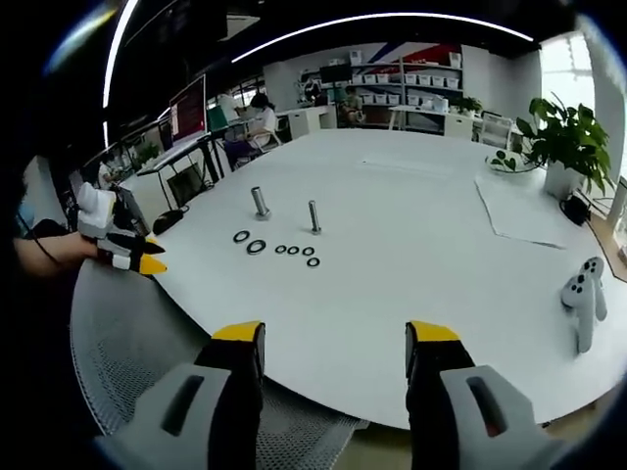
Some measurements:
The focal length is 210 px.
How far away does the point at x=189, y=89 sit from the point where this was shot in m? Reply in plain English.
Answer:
Somewhere near 0.56 meters.
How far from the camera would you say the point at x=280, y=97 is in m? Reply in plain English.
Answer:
Estimated at 5.16 meters.
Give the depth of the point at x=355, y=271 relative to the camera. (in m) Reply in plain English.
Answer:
Roughly 0.28 meters.
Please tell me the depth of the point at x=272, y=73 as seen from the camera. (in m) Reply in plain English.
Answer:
It's roughly 4.77 meters from the lens.
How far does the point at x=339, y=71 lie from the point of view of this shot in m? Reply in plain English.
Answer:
Roughly 3.18 meters.
